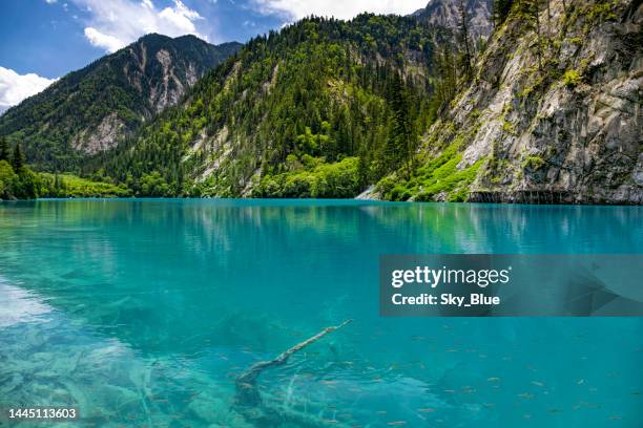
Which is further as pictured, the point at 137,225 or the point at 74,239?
the point at 137,225

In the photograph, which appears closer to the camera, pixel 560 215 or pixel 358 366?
pixel 358 366

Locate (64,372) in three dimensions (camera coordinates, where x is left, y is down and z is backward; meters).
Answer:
(6.76, 4.19, -12.84)

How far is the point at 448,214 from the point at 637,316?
5030 centimetres

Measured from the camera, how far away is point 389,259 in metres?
25.2

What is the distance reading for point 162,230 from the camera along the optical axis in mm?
54000

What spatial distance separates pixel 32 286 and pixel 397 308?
17.7 meters

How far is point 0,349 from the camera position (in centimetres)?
1462

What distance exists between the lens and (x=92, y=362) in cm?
1361

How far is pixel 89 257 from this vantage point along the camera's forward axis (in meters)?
33.2

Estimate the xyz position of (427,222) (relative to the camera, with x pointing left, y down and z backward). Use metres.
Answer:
(-11.79, 1.00, -54.50)

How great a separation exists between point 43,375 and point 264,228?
41583mm

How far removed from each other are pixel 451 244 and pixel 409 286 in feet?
47.1

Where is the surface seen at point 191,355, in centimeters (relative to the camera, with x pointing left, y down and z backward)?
(374, 408, -1409)

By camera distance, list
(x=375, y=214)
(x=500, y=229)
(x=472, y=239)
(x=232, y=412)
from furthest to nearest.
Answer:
(x=375, y=214) > (x=500, y=229) > (x=472, y=239) > (x=232, y=412)

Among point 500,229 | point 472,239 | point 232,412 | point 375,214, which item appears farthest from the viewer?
point 375,214

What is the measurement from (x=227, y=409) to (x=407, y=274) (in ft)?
42.5

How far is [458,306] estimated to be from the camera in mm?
18859

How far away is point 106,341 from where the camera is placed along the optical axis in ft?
50.7

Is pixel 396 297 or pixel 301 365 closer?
pixel 301 365

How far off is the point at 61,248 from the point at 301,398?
3351 centimetres

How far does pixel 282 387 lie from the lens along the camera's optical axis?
11.7 metres

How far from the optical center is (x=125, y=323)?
57.6 ft
